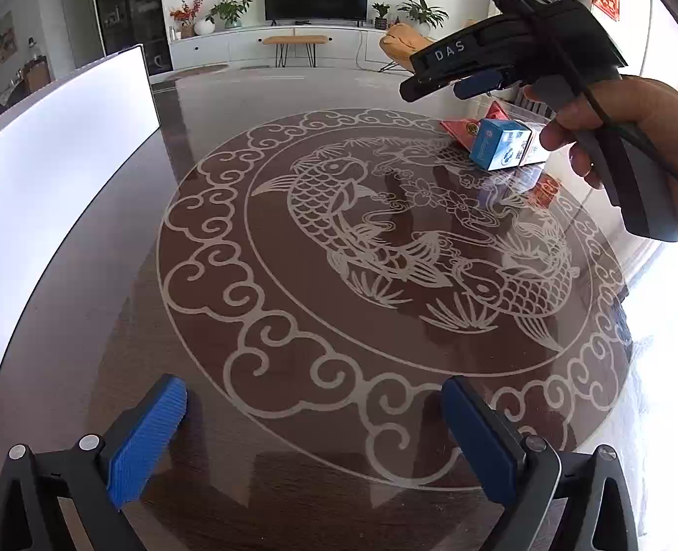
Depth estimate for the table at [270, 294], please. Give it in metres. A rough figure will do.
Approx. 0.14 metres.

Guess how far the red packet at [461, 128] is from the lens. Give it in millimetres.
Approx. 241 millimetres.

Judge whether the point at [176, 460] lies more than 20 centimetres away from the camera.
No.

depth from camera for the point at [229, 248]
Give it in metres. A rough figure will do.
Approx. 0.15 metres.

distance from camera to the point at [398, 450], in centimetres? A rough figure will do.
Approx. 10 centimetres.

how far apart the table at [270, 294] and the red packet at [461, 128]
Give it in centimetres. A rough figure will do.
Approx. 23 centimetres.

